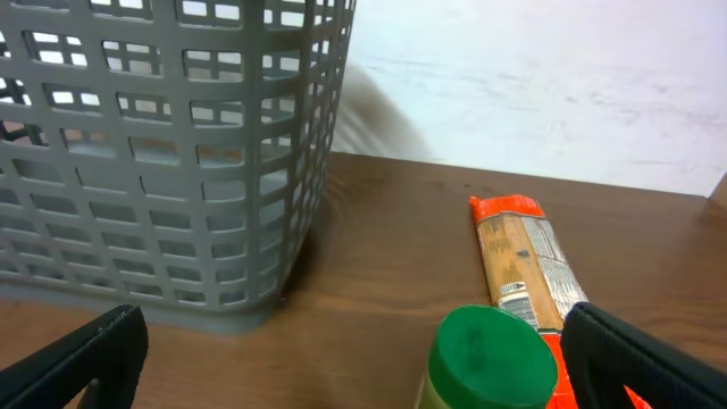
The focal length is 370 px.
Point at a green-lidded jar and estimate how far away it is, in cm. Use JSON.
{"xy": [494, 352], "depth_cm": 14.6}
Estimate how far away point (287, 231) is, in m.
0.265
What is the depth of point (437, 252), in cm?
41.3
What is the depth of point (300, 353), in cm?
28.5
